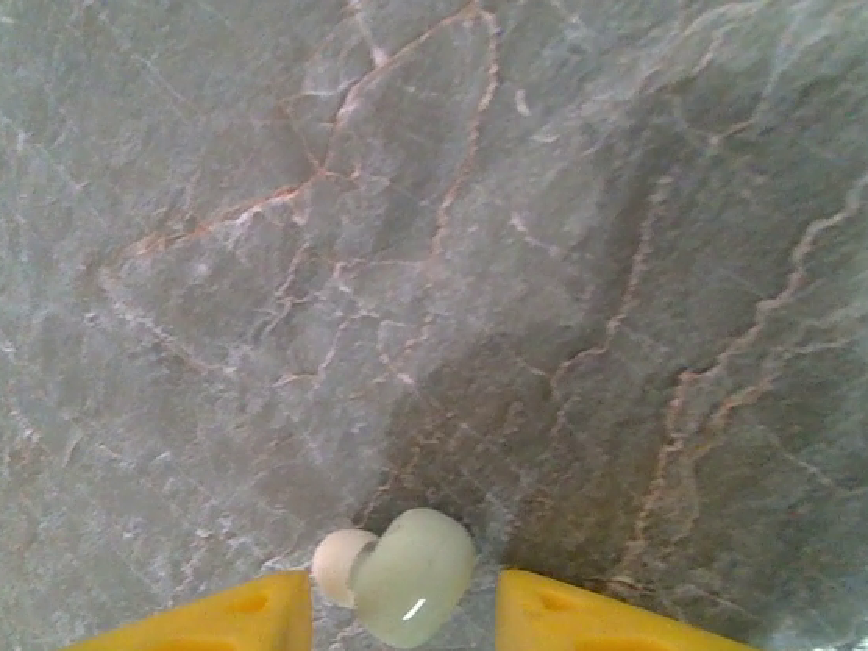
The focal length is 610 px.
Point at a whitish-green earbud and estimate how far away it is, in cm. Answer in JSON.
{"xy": [403, 581], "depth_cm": 8.7}
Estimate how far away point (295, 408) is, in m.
0.101
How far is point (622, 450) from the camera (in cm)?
8.0
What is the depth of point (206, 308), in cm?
10.3
